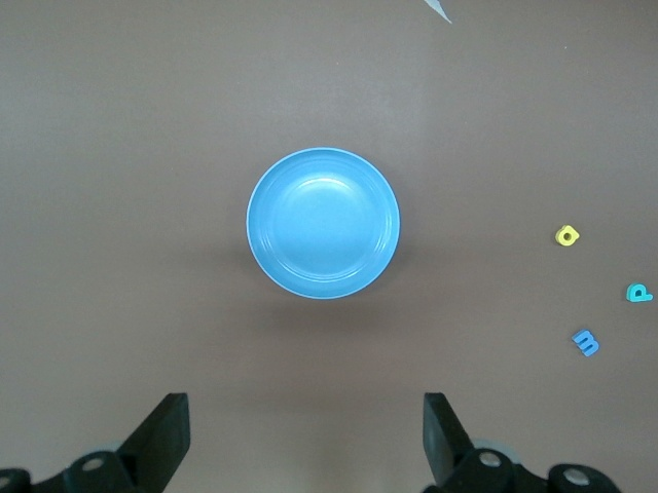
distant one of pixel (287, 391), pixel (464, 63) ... pixel (287, 391)
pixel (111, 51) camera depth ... 49.4 centimeters
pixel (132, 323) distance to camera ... 56.5 centimeters
